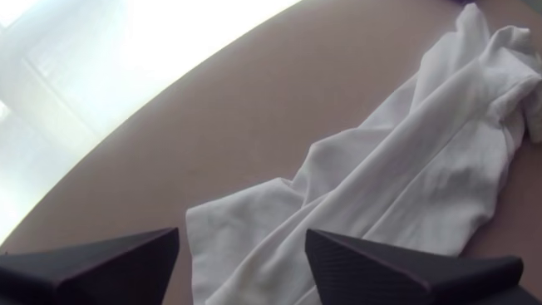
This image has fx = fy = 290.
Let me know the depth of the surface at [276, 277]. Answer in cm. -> 24.7 cm
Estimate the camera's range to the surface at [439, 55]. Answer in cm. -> 31.7 cm
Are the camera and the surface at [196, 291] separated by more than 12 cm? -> yes
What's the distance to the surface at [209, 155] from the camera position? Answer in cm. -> 32.8 cm
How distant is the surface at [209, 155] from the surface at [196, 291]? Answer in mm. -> 154 mm
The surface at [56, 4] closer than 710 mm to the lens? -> yes
